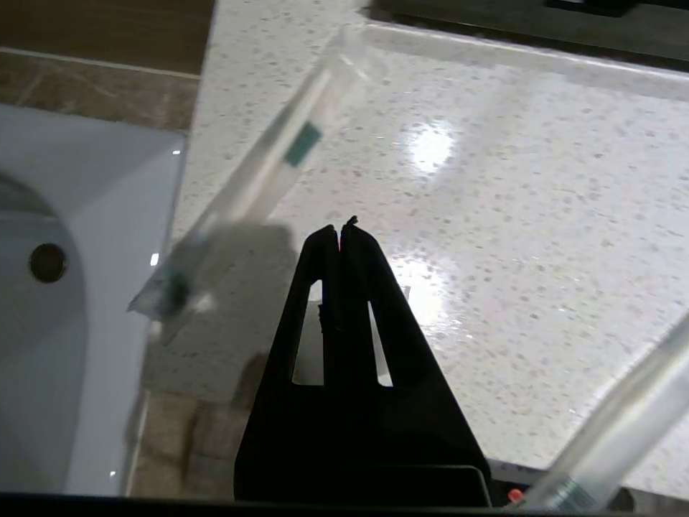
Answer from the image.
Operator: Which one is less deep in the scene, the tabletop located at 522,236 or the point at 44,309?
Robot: The tabletop located at 522,236
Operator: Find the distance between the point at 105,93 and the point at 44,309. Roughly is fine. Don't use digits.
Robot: Fifty-three centimetres
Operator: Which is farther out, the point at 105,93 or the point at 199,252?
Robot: The point at 105,93
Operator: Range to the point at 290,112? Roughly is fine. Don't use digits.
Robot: Twenty-nine centimetres
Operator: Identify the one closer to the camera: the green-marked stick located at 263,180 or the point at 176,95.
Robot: The green-marked stick located at 263,180
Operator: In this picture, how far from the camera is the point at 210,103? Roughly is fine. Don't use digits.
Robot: Twenty-nine centimetres
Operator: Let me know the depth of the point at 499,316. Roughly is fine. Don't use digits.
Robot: Twenty-nine centimetres
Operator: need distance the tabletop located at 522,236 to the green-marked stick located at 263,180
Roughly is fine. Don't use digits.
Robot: Sixteen centimetres
